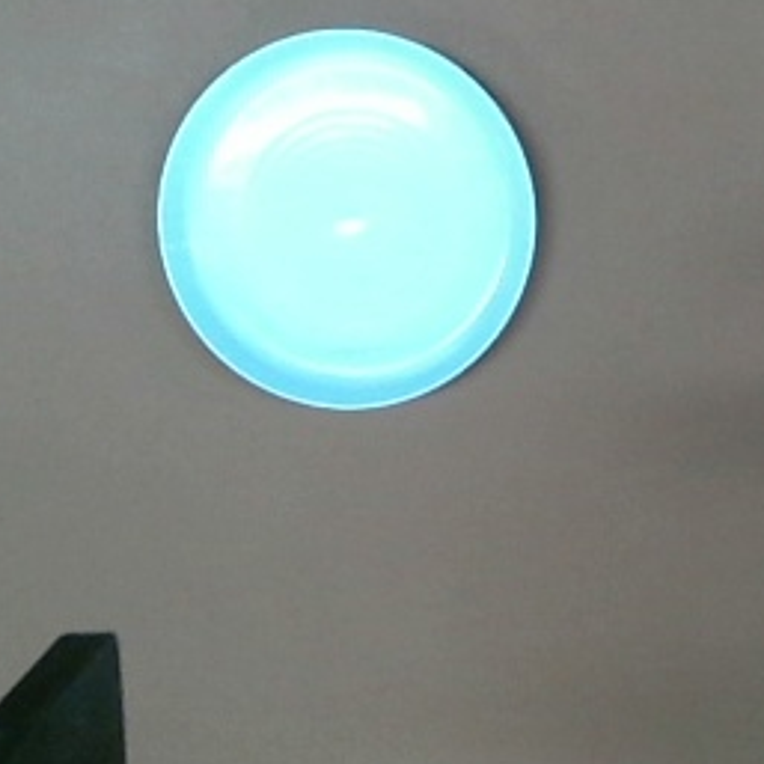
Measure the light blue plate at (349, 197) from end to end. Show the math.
True size ≈ 18.5 cm
Endpoints: (346, 31), (346, 408)
Apparent size = 408 − 31 = 377 px
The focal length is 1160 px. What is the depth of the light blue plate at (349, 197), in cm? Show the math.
Depth = focal length × true size ÷ apparent size = 1160 × 18.5 ÷ 377 = 56.9 cm
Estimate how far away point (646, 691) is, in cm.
59.9
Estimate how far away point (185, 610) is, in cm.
60.3
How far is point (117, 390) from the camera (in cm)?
59.3
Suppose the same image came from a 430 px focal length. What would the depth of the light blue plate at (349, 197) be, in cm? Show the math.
Depth = focal length × true size ÷ apparent size = 430 × 18.5 ÷ 377 = 21.1 cm
